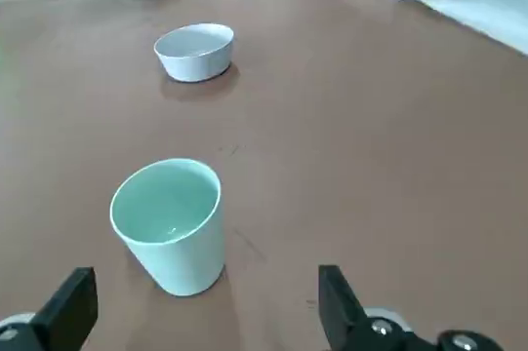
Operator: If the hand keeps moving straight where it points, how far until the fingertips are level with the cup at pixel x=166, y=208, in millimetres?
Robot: About 151 millimetres
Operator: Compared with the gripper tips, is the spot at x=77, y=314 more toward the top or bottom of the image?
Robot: Bottom
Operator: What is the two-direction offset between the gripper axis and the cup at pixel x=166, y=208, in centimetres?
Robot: Left by 4.5 centimetres, then down by 2.2 centimetres
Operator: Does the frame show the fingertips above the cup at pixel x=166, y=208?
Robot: No
